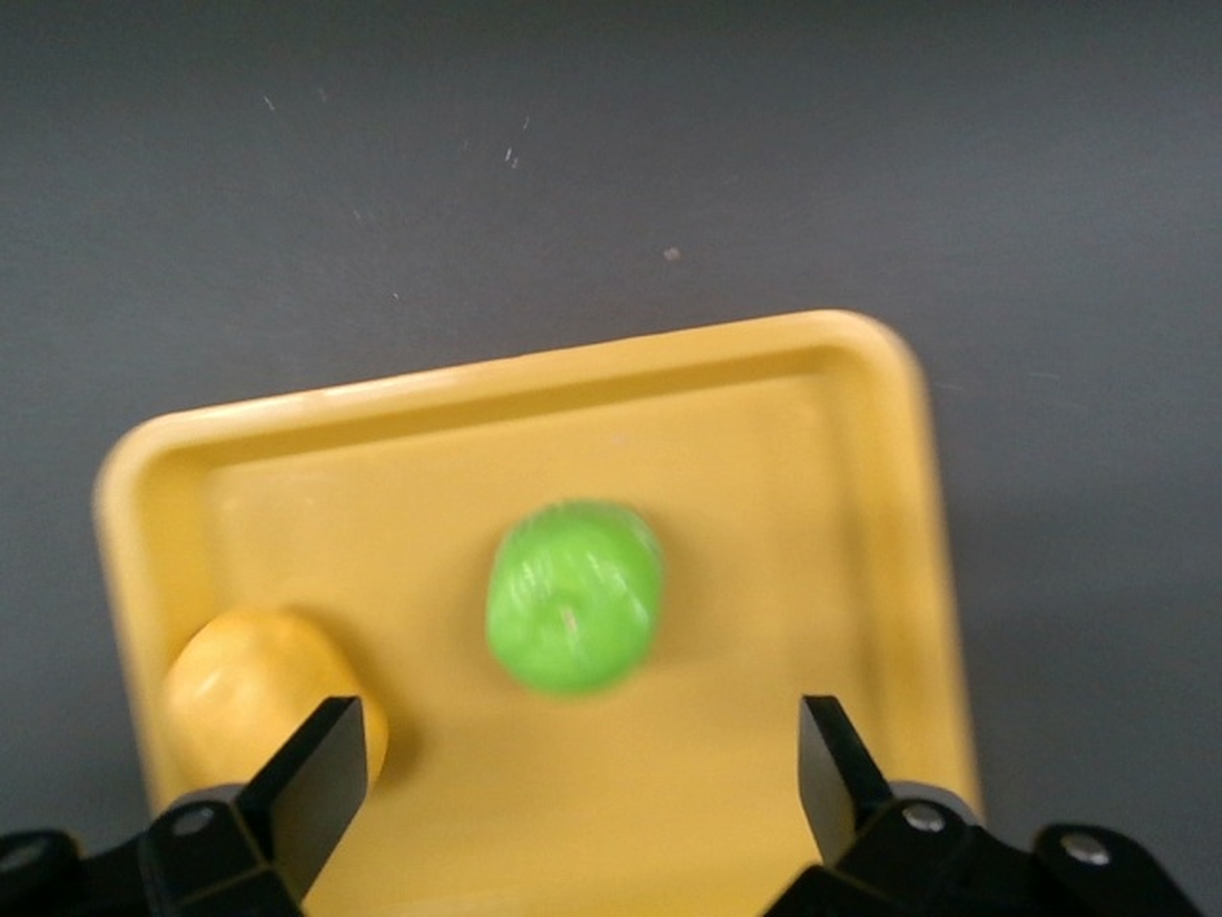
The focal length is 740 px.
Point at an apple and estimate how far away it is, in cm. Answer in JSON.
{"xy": [571, 595], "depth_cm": 25.1}
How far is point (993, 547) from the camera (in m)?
0.339
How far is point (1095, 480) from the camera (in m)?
0.338
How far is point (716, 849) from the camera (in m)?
0.342
